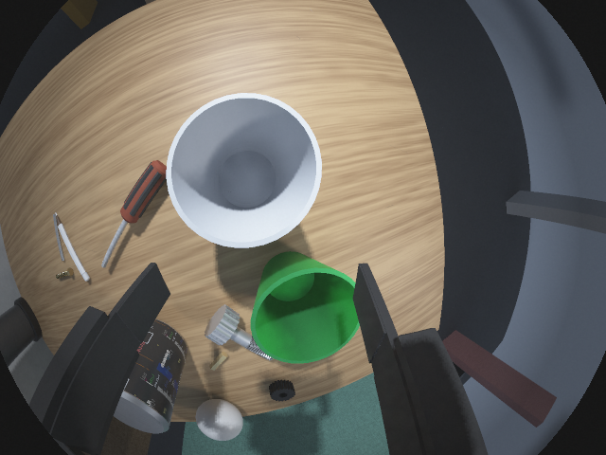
What's the camera's distance to the bolt near (227,327) in m? Reply in plain English.
Answer:
That's 0.155m.
Let me know how far beyond the pencil near (75,254) the gear near (281,388) sits along the viewing direction. In m, please. Reply in plain English.
Answer:
About 0.080m.
Guess how far the screwdriver near (139,200) is from the lens. In m, please. Reply in plain English.
Answer:
It's 0.132m away.
whether the cup near (243,170) is farther from the viewer than the surface at (490,216)
Answer:
no
Does the can near (153,380) or the surface at (101,168) sit farther from the camera? Reply in plain English.
Answer:
It's the surface at (101,168).
Need depth of the surface at (321,196) from the camera. In m, please. Reply in plain English.
Answer:
That's 0.192m.
